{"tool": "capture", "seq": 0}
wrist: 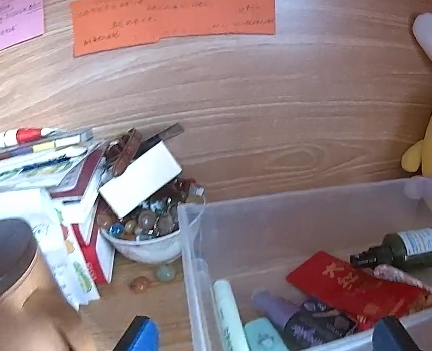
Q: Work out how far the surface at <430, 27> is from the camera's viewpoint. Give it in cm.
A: 30.2
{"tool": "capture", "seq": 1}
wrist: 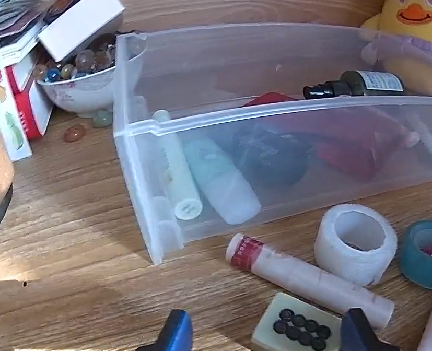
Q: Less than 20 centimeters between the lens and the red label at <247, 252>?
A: yep
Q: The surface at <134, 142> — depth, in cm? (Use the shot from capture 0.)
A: 28.3
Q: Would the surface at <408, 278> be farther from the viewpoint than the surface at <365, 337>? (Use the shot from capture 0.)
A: yep
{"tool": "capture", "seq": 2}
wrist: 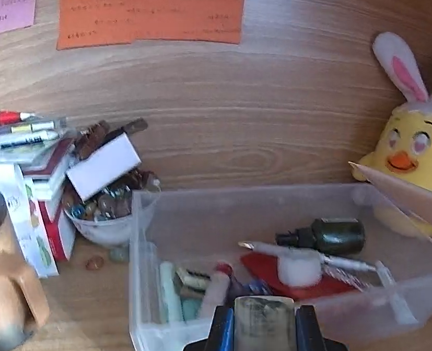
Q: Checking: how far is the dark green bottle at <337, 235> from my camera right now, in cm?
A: 30.9
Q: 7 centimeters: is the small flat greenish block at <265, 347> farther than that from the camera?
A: yep
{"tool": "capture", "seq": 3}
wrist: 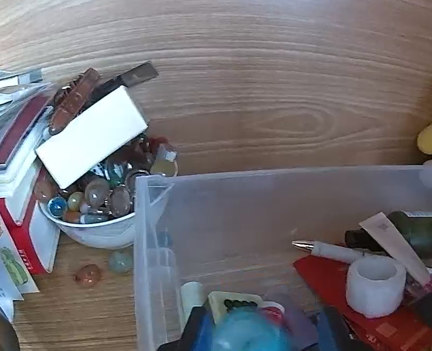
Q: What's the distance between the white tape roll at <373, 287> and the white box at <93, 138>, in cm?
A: 19.5
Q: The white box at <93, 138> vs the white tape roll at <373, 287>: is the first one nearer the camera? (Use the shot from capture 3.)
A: nope
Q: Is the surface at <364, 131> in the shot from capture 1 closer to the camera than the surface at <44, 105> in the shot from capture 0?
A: yep
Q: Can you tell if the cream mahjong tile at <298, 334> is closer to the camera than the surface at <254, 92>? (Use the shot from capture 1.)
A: yep
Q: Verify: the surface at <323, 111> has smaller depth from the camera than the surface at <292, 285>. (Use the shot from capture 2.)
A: nope
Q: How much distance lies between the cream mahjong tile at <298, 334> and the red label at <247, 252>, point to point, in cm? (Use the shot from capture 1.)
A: 4.7
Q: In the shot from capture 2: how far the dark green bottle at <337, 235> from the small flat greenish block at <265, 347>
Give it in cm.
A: 23.1
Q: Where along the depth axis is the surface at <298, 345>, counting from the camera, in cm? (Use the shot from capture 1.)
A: 10.6
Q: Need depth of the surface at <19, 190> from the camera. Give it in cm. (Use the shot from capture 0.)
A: 19.8
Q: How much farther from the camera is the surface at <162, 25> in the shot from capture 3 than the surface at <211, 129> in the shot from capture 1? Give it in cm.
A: 11.4
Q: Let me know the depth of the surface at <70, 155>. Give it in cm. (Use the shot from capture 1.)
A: 24.5
